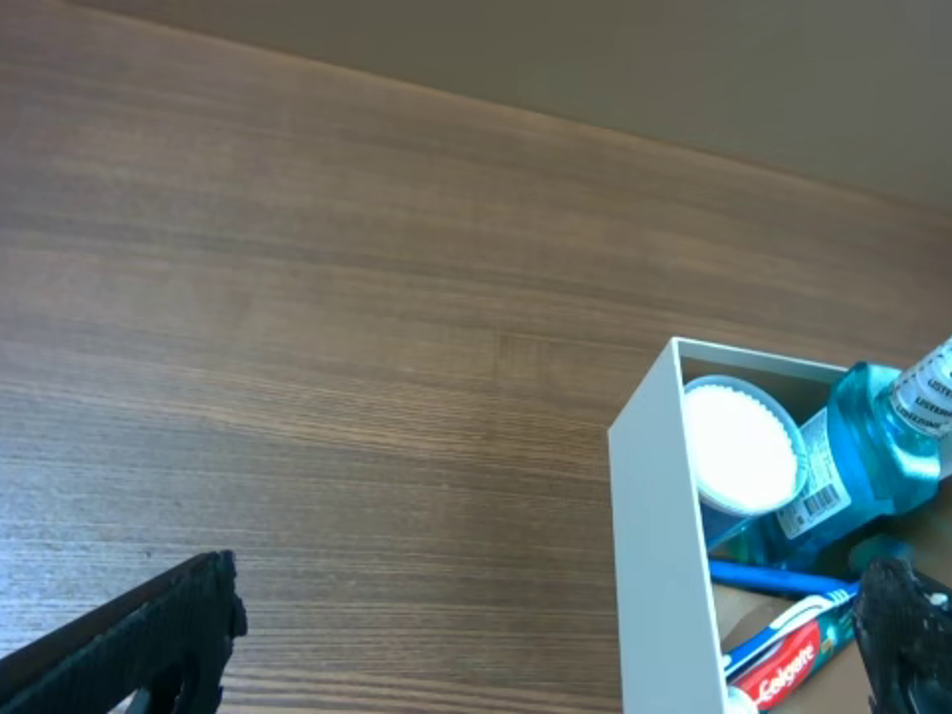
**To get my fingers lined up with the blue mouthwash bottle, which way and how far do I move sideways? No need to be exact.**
6 inches to the right

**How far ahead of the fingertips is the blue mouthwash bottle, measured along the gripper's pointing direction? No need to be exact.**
8 inches

